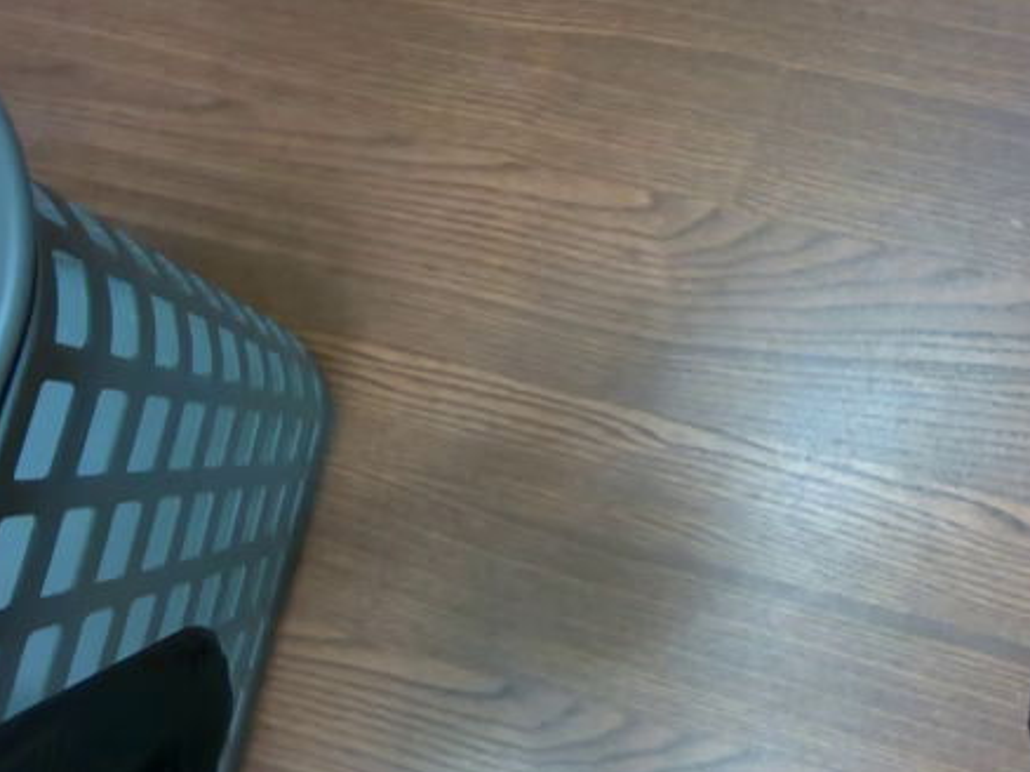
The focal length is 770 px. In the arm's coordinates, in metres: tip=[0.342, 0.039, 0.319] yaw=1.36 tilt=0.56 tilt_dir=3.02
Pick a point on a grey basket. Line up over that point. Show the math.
Grey basket: at (102, 434)
Spot straight below the gripper: (648, 522)
Offset right in the picture ≈ -0.159 m
Offset up in the picture ≈ 0.035 m
Picture right, in the arm's axes = (cos(yaw), sin(yaw)) = (cos(1.36), sin(1.36)) = (0.209, 0.978)
Picture up, in the arm's axes = (-sin(yaw), cos(yaw)) = (-0.978, 0.209)
Move = offset right * picture right + offset up * picture up = -0.159 * (0.209, 0.978) + 0.035 * (-0.978, 0.209) = (-0.067, -0.148) m
New position = tip + move = (0.342, 0.039) + (-0.067, -0.148) = (0.275, -0.109) m
Distance to move = sqrt((-0.067)^2 + (-0.148)^2) = 0.162 m
Lined up already (within 0.02 m)? 0.162 >= 0.02, so no
